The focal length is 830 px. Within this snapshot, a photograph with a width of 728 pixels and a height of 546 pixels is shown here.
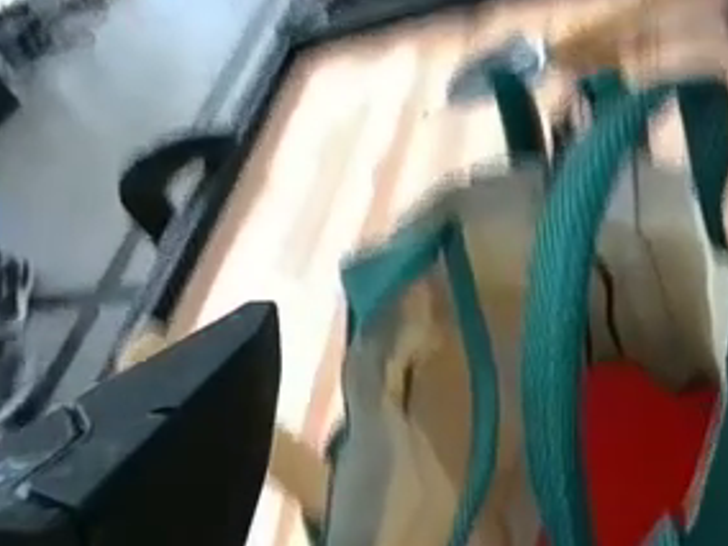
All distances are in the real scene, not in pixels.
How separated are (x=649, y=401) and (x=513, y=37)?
15.73 inches

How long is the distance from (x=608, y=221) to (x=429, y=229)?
0.185 ft

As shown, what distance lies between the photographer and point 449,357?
0.265 m

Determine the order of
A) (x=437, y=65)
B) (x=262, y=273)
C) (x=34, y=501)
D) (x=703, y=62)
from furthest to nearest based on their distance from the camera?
(x=437, y=65) > (x=262, y=273) > (x=703, y=62) > (x=34, y=501)

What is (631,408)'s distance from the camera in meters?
0.270

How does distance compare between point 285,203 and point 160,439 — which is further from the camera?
point 285,203

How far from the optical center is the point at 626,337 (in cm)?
27.7

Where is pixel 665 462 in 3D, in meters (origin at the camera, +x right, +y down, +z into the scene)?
(0.094, 0.059, 0.254)

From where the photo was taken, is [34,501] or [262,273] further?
[262,273]

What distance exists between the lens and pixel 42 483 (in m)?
0.065

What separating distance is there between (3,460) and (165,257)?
1.759 feet

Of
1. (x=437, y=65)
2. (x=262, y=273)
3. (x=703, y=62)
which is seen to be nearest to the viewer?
(x=703, y=62)

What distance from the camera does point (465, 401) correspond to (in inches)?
10.46

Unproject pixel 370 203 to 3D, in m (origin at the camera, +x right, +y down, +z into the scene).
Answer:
(0.006, -0.046, 0.551)

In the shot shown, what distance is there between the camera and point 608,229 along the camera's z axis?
0.256 metres

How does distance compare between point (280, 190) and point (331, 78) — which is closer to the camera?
point (280, 190)

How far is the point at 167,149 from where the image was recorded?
63.6 centimetres

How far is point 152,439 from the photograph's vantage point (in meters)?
0.072

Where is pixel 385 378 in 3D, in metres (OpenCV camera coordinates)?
(0.007, 0.031, 0.251)

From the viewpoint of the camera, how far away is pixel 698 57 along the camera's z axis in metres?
0.494

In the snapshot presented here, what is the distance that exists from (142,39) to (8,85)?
0.733 metres

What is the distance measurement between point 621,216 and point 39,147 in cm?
336.9
